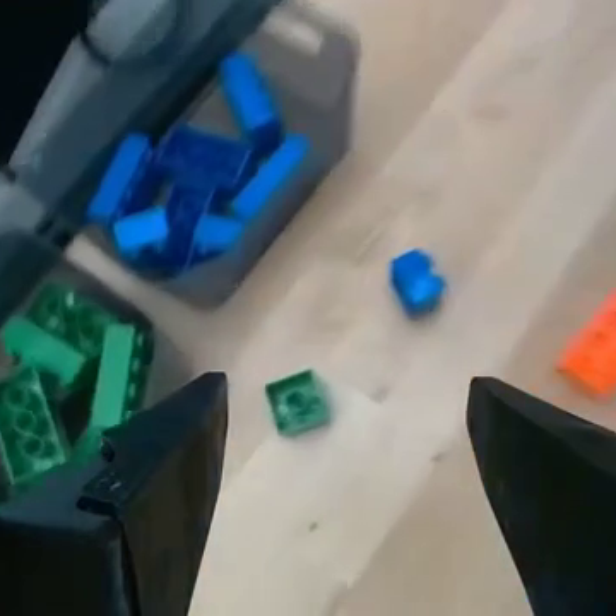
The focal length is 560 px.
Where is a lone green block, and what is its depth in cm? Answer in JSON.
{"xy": [296, 402], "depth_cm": 34.8}
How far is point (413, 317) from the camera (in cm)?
35.8
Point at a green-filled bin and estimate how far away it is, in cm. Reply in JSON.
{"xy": [4, 411], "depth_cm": 33.0}
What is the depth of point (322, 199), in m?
0.394
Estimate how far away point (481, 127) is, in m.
0.392
